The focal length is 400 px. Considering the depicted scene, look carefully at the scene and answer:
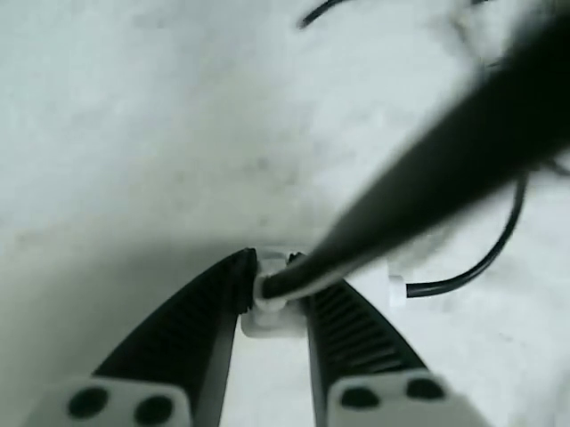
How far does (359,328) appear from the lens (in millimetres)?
101

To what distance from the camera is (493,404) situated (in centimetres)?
15.8

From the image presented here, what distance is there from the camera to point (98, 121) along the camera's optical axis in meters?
0.157

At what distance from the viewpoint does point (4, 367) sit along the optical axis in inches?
5.53

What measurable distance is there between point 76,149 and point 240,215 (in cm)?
6.8

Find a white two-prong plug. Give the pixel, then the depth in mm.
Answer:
[267,320], 126 mm

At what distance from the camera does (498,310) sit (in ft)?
0.539

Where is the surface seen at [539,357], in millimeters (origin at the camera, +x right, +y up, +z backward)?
(100, -58, -163)

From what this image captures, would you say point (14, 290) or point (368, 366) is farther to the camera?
point (14, 290)

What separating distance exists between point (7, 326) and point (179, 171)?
82mm

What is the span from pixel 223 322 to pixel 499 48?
6.72 inches

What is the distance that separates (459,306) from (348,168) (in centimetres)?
7.1

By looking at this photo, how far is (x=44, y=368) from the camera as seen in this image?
0.142 metres

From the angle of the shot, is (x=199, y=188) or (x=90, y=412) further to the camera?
(x=199, y=188)

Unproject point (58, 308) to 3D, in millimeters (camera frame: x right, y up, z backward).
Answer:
(-85, -34, -146)

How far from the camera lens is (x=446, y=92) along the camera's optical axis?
0.176 metres

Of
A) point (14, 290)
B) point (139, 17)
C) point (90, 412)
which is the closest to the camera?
point (90, 412)

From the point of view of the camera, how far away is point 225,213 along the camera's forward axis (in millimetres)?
158
